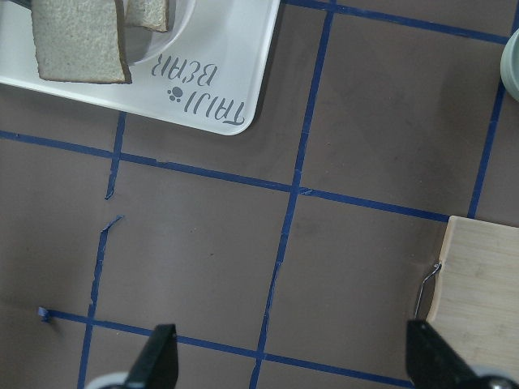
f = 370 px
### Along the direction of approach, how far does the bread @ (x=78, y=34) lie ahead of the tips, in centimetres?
Close to 25.6 centimetres.

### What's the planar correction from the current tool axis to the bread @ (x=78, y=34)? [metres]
Shift 0.206 metres left and 0.205 metres up.

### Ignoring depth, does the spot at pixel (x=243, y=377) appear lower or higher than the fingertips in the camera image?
The spot at pixel (x=243, y=377) is lower in the camera image.

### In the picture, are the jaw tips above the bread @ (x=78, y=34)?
No.

